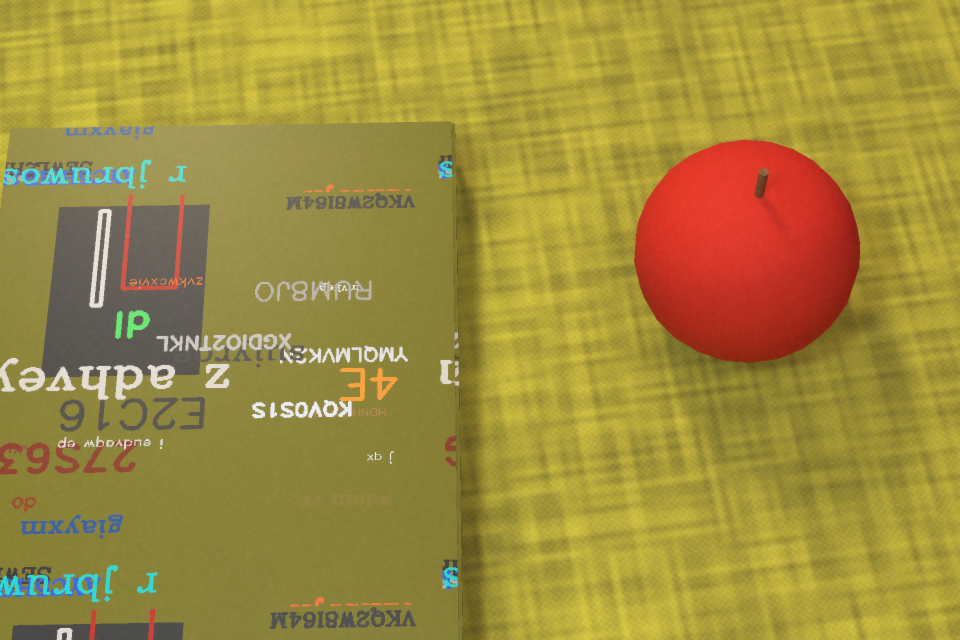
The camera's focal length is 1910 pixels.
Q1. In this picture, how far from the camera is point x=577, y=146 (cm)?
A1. 57.2 cm

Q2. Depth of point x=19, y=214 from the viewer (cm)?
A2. 53.6 cm

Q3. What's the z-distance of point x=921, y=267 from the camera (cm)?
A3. 55.0 cm

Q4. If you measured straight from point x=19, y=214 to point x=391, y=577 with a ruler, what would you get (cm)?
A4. 15.3 cm

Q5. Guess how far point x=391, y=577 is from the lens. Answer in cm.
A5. 48.1 cm

